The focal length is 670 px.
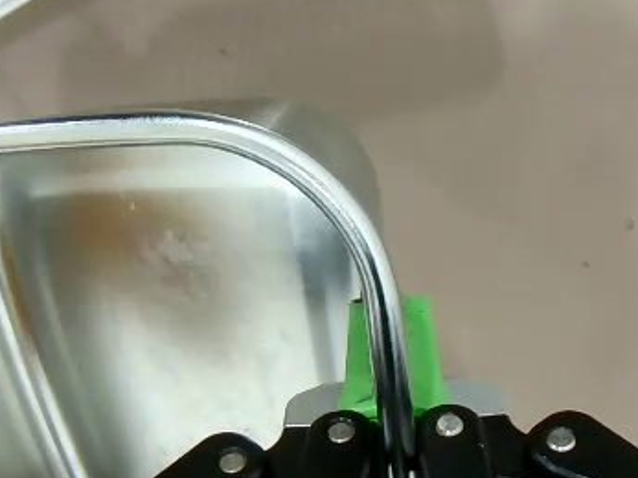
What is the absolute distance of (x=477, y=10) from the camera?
257 millimetres

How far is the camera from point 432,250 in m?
0.30

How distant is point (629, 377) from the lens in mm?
295

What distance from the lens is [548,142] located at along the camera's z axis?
0.27m

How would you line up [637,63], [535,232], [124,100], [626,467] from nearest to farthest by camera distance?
1. [626,467]
2. [637,63]
3. [535,232]
4. [124,100]

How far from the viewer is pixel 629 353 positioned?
29.1 cm

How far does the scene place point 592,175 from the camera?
268 millimetres

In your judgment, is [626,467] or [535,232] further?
[535,232]

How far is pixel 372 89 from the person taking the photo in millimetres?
278

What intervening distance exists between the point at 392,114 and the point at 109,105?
13.7 cm

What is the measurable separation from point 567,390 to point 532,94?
0.14 meters

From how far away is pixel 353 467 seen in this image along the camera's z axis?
3.95 inches

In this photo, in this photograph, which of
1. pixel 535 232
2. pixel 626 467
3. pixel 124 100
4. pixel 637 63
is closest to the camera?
pixel 626 467

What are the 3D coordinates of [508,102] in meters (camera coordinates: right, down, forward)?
(0.078, -0.057, 0.266)

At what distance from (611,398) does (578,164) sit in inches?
4.75

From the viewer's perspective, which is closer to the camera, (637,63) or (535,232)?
(637,63)

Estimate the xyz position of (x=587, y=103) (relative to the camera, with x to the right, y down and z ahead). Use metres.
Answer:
(0.111, -0.056, 0.258)

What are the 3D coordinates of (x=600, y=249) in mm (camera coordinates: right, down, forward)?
(124, 5, 278)

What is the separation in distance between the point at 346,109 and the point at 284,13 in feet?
0.16

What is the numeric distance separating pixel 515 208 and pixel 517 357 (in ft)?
0.24

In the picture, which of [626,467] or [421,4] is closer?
[626,467]

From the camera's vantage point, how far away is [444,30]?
10.34 inches

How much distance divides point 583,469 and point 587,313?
0.706ft
